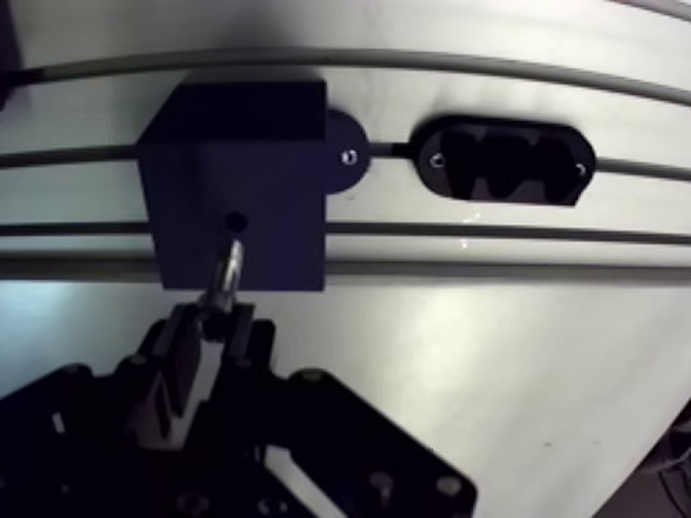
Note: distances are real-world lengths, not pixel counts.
How far is the spot at [359, 228] to the spot at [135, 135]? Answer in a sentence.
The distance separating the spot at [359, 228] and the spot at [135, 135] is roughly 136 millimeters.
For this photo, is the spot at [153, 105] or the spot at [359, 228] closer to the camera? Answer in a sentence.
Of the spot at [153, 105] and the spot at [359, 228], nearest the camera position is the spot at [153, 105].
What's the distance to the spot at [135, 135] from the camera position? Answer in a sentence.
The photo places the spot at [135, 135] at a depth of 258 millimeters.
depth from camera for the spot at [592, 243]
Tell me briefly.
The spot at [592, 243] sits 314 millimeters from the camera.
How much distance separates the camera from the spot at [382, 183]? Answer in a sentence.
From the viewpoint of this photo, the spot at [382, 183] is 284 millimeters away.
is the spot at [506, 239] further away than 740 millimeters from cam
no
